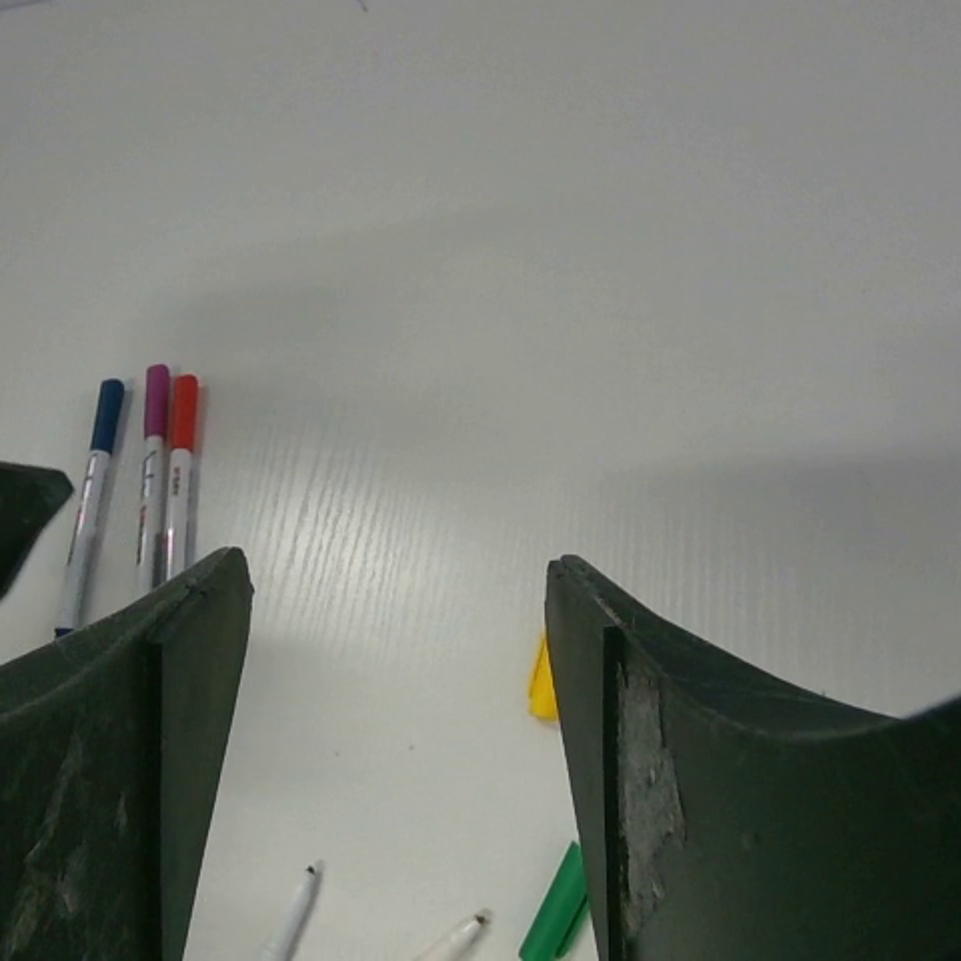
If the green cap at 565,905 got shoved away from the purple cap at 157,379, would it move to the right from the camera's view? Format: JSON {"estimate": "yes"}
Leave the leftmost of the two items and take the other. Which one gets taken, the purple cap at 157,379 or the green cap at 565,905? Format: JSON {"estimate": "the green cap"}
